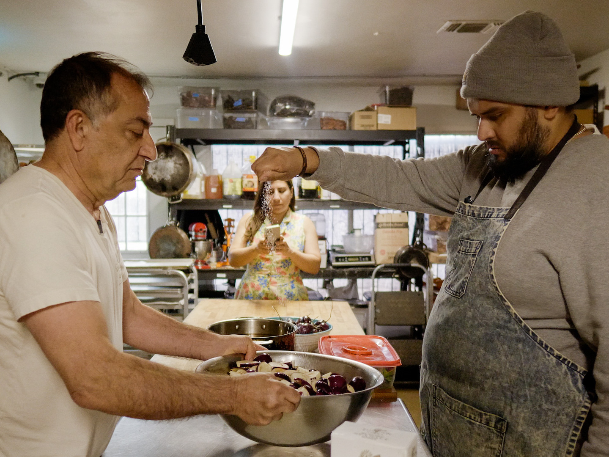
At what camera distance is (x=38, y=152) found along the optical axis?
4.58m

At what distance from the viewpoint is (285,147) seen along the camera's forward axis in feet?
5.27

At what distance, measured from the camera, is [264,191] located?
341cm

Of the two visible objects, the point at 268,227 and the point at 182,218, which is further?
the point at 182,218

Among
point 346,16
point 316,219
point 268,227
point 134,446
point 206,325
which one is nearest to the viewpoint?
point 134,446

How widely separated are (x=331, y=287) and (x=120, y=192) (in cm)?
410

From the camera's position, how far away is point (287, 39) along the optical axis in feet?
13.4

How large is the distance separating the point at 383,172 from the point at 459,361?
2.23 feet

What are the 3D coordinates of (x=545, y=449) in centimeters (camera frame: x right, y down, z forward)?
(60, 55, 122)

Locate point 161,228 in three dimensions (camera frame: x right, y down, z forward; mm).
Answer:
(-1457, 3, 4967)

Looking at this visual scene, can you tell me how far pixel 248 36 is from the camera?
423cm

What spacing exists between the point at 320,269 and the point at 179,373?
386 cm

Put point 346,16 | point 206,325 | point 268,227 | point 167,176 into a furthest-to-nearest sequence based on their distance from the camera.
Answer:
point 167,176
point 346,16
point 268,227
point 206,325

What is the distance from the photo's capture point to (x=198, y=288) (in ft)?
17.7

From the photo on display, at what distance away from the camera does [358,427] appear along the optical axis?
953 mm

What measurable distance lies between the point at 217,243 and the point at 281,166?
12.8 feet

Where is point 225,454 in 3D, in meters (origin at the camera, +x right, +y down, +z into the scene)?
(-0.19, 0.55, 1.18)

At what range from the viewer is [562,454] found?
47.8 inches

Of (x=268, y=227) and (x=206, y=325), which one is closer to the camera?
(x=206, y=325)

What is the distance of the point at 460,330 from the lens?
1356 millimetres

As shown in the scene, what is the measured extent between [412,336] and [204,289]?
2372mm

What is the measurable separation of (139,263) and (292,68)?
2612mm

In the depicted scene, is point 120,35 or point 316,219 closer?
point 120,35
